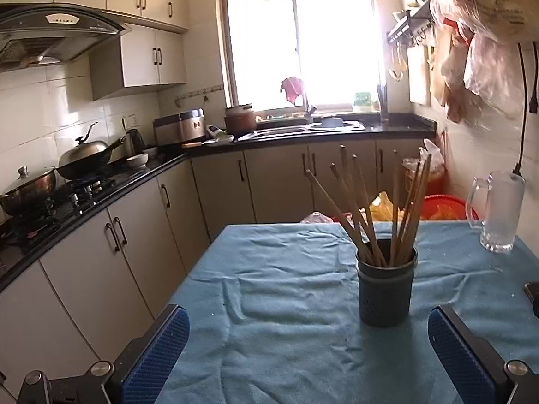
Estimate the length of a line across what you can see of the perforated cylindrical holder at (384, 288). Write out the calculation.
Real span ≈ 7.0 cm
Opposite edges: (358, 289), (411, 287)
Span in pixels = √((411 - 358)² + (289 - 287)²) = 53 px
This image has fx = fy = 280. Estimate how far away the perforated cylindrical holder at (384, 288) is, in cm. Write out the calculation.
Distance = focal length · real span / span in pixels = 280 · 7.0 / 53 = 37.0 cm
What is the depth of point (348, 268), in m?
0.504
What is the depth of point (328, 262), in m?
0.526
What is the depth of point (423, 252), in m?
0.523
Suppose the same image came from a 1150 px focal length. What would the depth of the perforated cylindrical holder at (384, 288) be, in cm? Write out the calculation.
Distance = focal length · real span / span in pixels = 1150 · 7.0 / 53 = 151.9 cm
